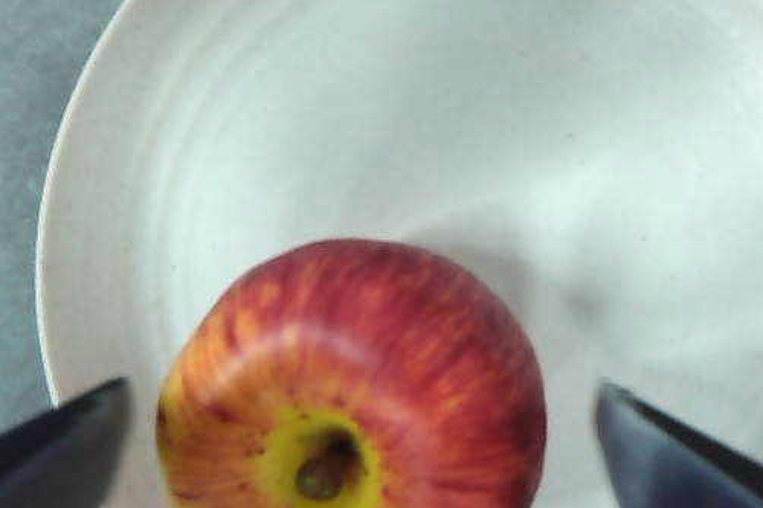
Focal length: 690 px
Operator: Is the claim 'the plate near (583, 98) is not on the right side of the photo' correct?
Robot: no
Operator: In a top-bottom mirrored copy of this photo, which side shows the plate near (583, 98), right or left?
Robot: right
